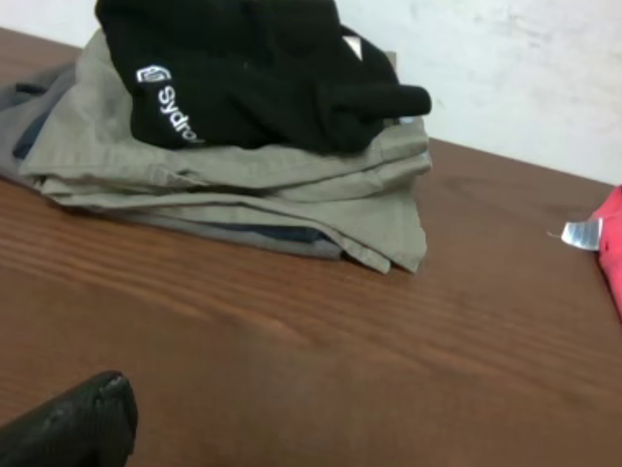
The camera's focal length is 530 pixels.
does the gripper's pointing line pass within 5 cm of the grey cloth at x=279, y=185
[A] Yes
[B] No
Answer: [B]
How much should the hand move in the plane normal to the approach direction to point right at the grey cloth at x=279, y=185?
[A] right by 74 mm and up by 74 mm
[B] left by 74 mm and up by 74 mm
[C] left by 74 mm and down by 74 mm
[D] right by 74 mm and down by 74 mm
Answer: [C]
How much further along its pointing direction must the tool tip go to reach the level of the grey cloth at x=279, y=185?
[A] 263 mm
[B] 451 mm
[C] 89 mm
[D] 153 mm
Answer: [A]
